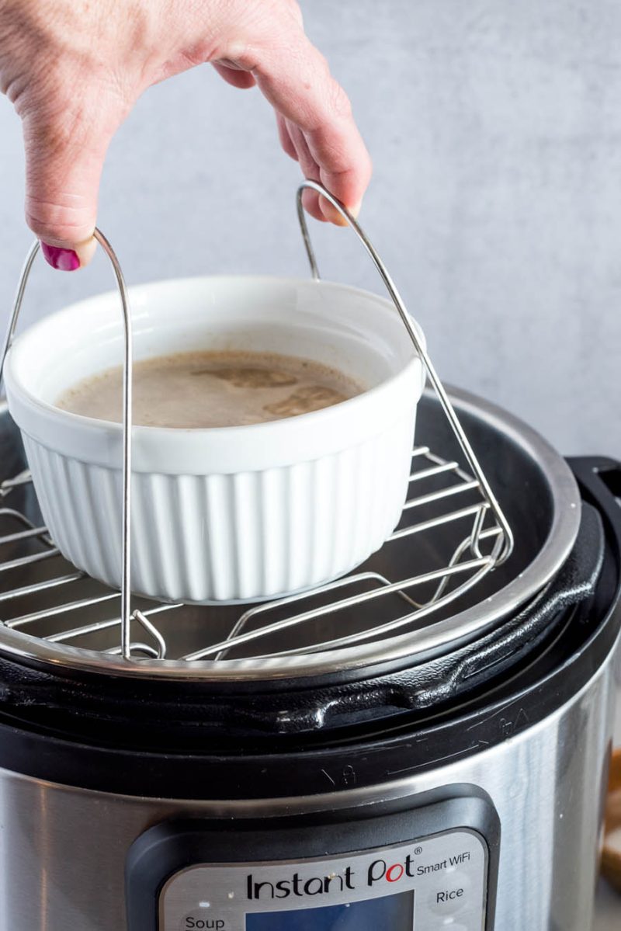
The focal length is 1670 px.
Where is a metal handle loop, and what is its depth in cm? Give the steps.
Pixel: (423, 356)
Edge pixels: (313, 181), (512, 550)
Span in pixels = sqrt((512 - 313)**2 + (550 - 181)**2) = 419 px
Actual span ~ 13.5 cm
Depth = focal length * actual span / span in pixels = 1670 * 13.5 / 419 = 53.8 cm
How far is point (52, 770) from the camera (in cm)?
48.3
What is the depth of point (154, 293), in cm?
60.5
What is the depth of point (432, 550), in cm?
64.6
